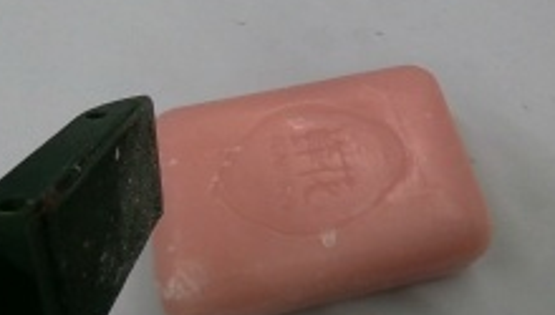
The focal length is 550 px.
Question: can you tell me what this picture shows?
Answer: a pink bar of soap with an oval stamped on top lies on a pale surface, with a dark gripper finger at the left edge.

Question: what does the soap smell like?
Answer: can't tell from a photo

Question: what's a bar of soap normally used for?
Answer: washing hands or body

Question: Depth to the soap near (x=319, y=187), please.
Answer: I'd say 12.9 cm.

